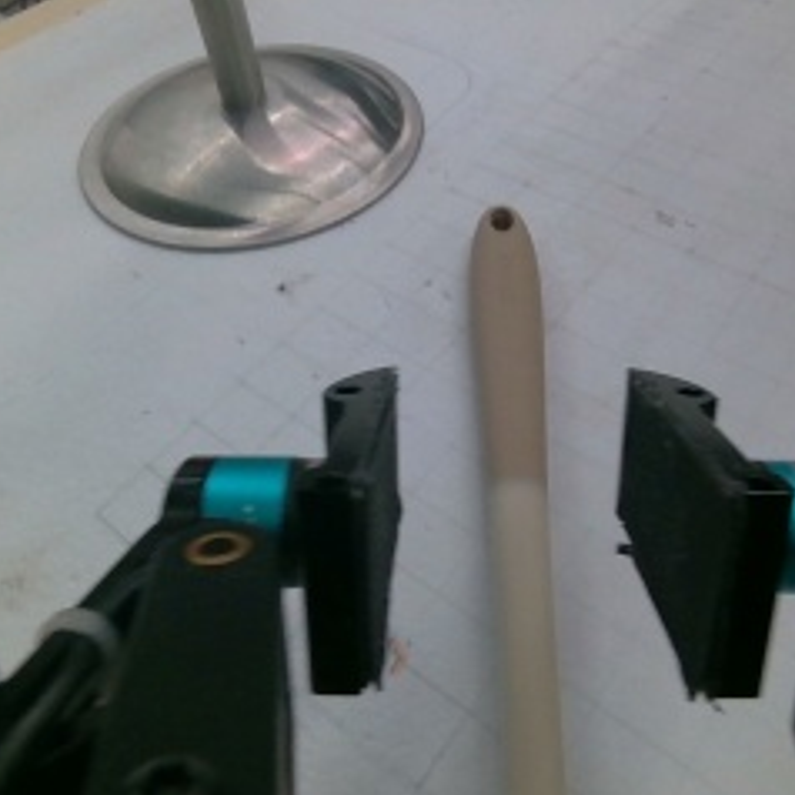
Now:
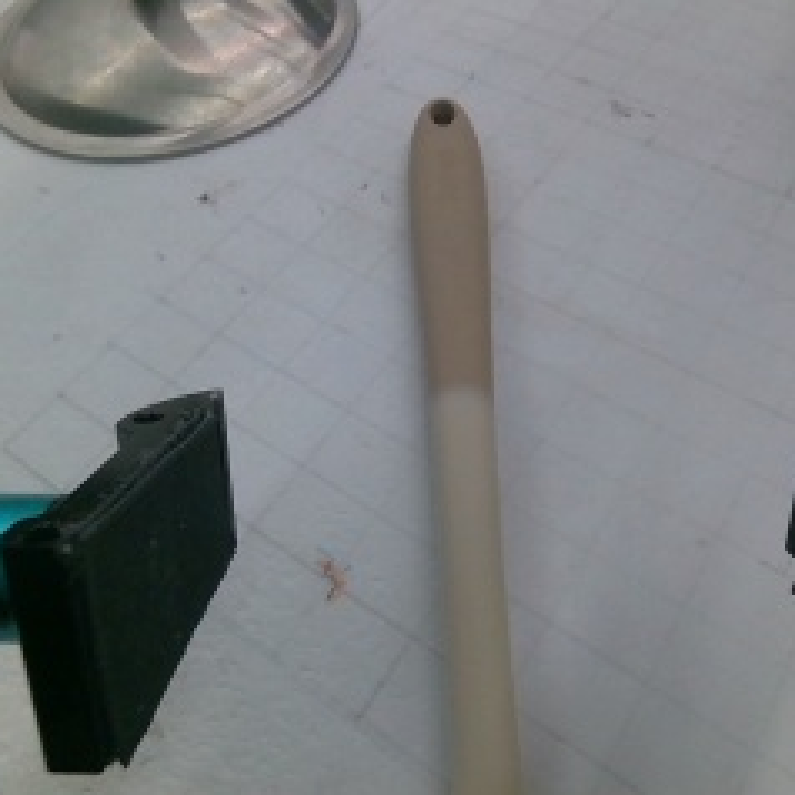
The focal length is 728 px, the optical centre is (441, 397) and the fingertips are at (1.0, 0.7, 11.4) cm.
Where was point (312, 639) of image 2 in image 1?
[375, 709]
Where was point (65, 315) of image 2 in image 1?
[154, 392]
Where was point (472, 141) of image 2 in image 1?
[528, 246]
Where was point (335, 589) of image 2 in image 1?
[397, 663]
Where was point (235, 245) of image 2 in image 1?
[309, 333]
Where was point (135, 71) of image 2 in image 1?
[222, 170]
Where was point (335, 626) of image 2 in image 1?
[397, 698]
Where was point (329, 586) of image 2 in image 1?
[392, 659]
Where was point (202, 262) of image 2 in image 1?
[278, 348]
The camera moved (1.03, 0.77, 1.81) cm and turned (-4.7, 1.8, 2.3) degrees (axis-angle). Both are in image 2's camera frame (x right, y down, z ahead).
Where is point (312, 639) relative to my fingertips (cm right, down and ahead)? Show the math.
Match in image 1: (375, 709)
Lens distortion: small
Without the rotation = (375, 709) rotated by (4.7, -1.8, -2.3) degrees = (365, 644)
Disparity in x = 365 − 312 = 53 px
Pixels from centre = 365 − 441 = -76 px
Depth = (focal length × move right − pixels from centre × move ahead) ÷ disparity = (728 × 1.03 − (-76) × 1.81) ÷ 53 = (749.84 − (-137.56)) ÷ 53 = 887.4 ÷ 53 = 16.7 cm
Right of the camera = (x − centre x) × depth ÷ focal length = (312 − 441) × 16.7 ÷ 728 = -3.0 cm
Down from the camera = (y − centre y) × depth ÷ focal length = (639 − 397) × 16.7 ÷ 728 = 5.6 cm
From the fingertips = (right, down, depth) − fingertips = (-3.0, 5.6, 16.7) − (1.0, 0.7, 11.4) = (-4.0, 4.9, 5.3) cm
Would closing now pinch that exact spot? no
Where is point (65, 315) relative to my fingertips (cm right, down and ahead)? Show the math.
Match in image 1: (154, 392)
Lens distortion: small
Without the rotation = (154, 392) rotated by (4.7, -1.8, -2.3) degrees = (125, 344)
Disparity in x = 125 − 65 = 60 px
Pixels from centre = 125 − 441 = -316 px
Depth = (focal length × move right − pixels from centre × move ahead) ÷ disparity = (728 × 1.03 − (-316) × 1.81) ÷ 60 = (749.84 − (-571.96)) ÷ 60 = 1321.8 ÷ 60 = 22.0 cm
Right of the camera = (x − centre x) × depth ÷ focal length = (65 − 441) × 22.0 ÷ 728 = -11.4 cm
Down from the camera = (y − centre y) × depth ÷ focal length = (315 − 397) × 22.0 ÷ 728 = -2.5 cm
From the fingertips = (right, down, depth) − fingertips = (-11.4, -2.5, 22.0) − (1.0, 0.7, 11.4) = (-12.4, -3.2, 10.6) cm
Would closing now pinch that exact spot? no
